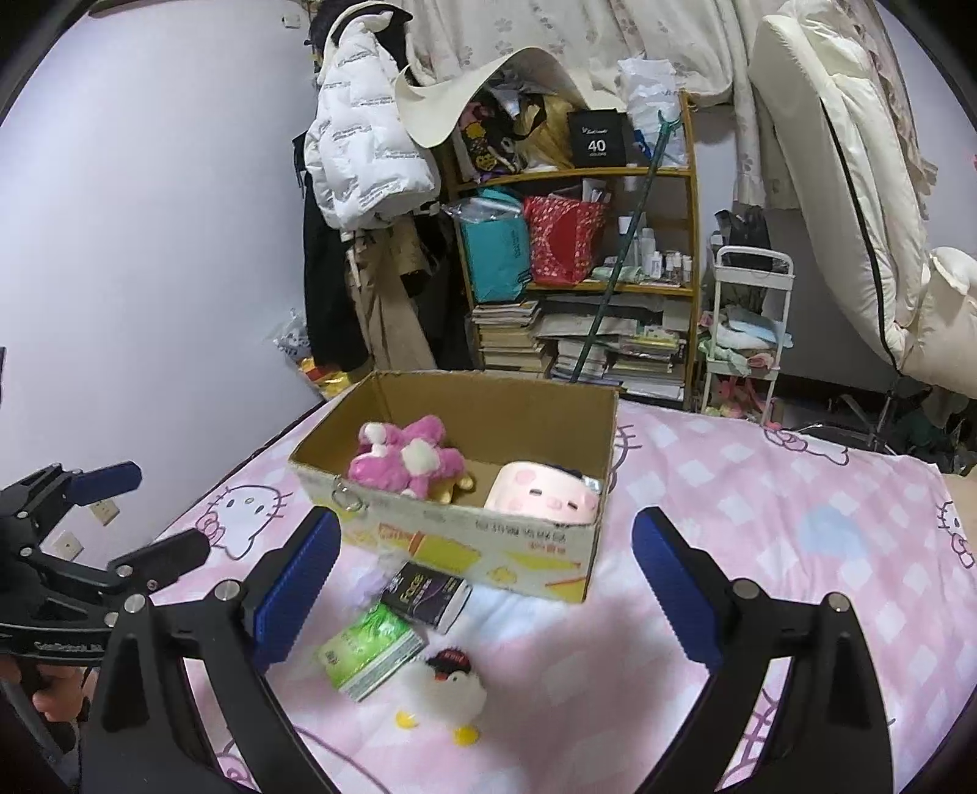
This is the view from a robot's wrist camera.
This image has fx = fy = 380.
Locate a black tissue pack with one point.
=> (428, 593)
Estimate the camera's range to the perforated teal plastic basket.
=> perforated teal plastic basket not found
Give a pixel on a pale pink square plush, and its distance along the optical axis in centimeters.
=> (544, 498), 23.5 centimeters
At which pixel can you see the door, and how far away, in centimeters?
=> not visible
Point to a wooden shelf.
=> (651, 289)
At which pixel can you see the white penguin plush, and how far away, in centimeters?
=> (449, 688), 19.2 centimeters
